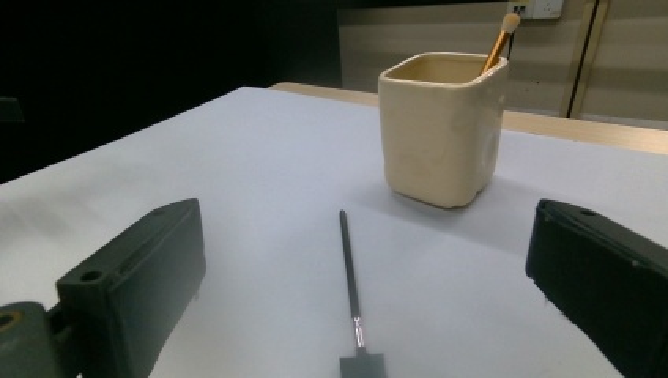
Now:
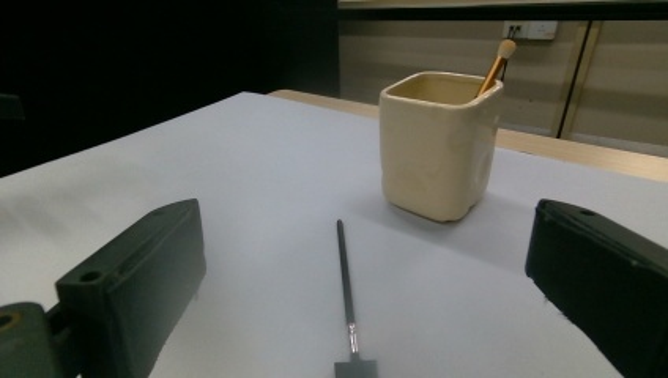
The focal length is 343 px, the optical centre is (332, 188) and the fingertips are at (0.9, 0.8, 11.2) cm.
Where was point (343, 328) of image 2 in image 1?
[347, 321]
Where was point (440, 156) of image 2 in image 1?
[443, 139]
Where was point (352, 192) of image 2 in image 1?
[354, 182]
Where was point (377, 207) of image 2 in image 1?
[380, 195]
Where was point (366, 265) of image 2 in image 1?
[370, 256]
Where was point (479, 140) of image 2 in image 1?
[484, 122]
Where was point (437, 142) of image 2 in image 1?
[439, 124]
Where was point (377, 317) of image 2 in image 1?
[383, 309]
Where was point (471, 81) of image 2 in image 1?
[474, 59]
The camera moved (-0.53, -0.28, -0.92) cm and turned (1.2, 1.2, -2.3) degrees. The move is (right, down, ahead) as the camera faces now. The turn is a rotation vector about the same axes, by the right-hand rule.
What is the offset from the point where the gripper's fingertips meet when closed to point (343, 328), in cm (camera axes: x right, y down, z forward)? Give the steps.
Match in image 1: (347, 321)
Lens distortion: small
Corrected for the turn = (347, 321) rotated by (-1.2, -1.2, 2.3) degrees = (334, 330)
Disparity in x = 334 - 343 = -9 px, too small to triangulate
Depth ≈ 22.4 cm
Right of the camera = (x - centre x) · depth / focal length = (343 - 332) · 22.4 / 343 = 0.7 cm
Down from the camera = (y - centre y) · depth / focal length = (328 - 188) · 22.4 / 343 = 9.1 cm
Offset = (right, down, depth) - fingertips = (0.7, 9.1, 22.4) - (0.9, 0.8, 11.2) = (-0.2, 8.3, 11.2) cm
Between the fingers? no
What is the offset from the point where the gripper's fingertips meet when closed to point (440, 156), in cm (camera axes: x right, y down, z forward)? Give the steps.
Match in image 1: (443, 139)
Lens distortion: small
Corrected for the turn = (443, 139) rotated by (-1.2, -1.2, 2.3) degrees = (437, 151)
Disparity in y = 151 - 156 = -5 px, too small to triangulate
Depth ≈ 26.2 cm
Right of the camera = (x - centre x) · depth / focal length = (440 - 332) · 26.2 / 343 = 8.2 cm
Down from the camera = (y - centre y) · depth / focal length = (156 - 188) · 26.2 / 343 = -2.4 cm
Offset = (right, down, depth) - fingertips = (8.2, -2.4, 26.2) - (0.9, 0.8, 11.2) = (7.3, -3.2, 15.0) cm
Between the fingers? no
